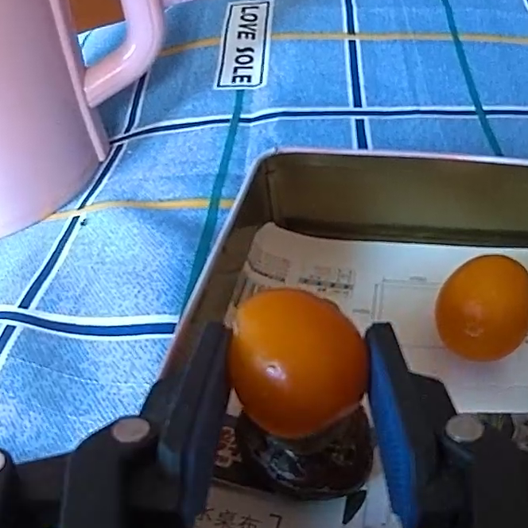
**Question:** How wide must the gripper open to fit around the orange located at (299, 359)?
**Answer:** 3.1 centimetres

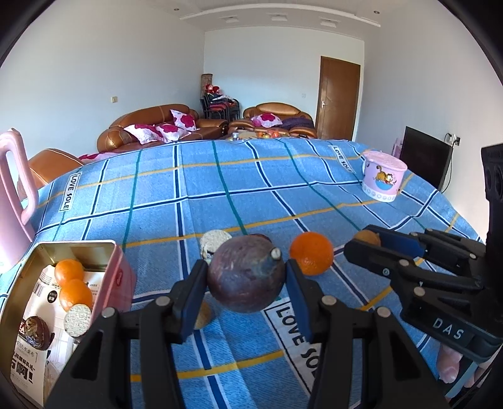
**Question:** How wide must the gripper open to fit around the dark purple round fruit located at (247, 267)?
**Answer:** 4.3 centimetres

